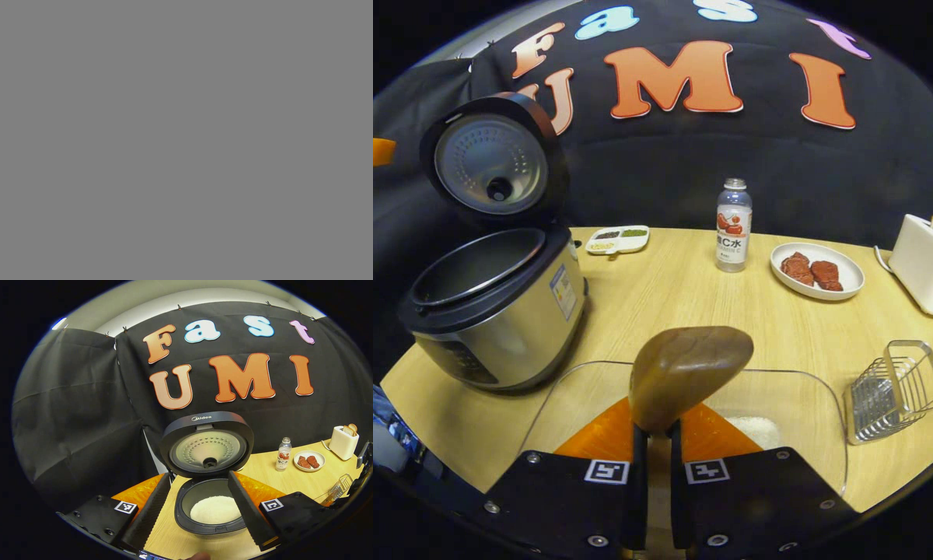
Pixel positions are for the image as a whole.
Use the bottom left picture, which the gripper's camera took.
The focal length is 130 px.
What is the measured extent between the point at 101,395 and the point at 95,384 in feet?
0.310

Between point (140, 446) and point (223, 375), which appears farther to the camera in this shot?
point (140, 446)

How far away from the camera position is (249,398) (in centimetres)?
62.8

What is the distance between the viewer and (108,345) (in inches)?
28.93

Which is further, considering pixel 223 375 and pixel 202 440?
pixel 223 375

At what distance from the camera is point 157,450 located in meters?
1.047

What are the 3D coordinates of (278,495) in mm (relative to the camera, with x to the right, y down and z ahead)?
(79, 75, 65)

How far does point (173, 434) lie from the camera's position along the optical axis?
9.84 inches

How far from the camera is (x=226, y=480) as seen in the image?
0.347m

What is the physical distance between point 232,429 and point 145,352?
3.018 ft

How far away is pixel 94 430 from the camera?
572 mm

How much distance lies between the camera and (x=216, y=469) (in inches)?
13.88

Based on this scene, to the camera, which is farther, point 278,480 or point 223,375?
point 223,375

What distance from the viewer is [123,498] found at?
0.078 m

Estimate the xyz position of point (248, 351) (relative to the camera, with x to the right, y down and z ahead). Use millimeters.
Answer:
(346, -454, 544)

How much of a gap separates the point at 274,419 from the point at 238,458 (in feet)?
1.523

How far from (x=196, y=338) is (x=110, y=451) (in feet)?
3.181

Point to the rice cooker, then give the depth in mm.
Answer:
[211, 498], 377 mm
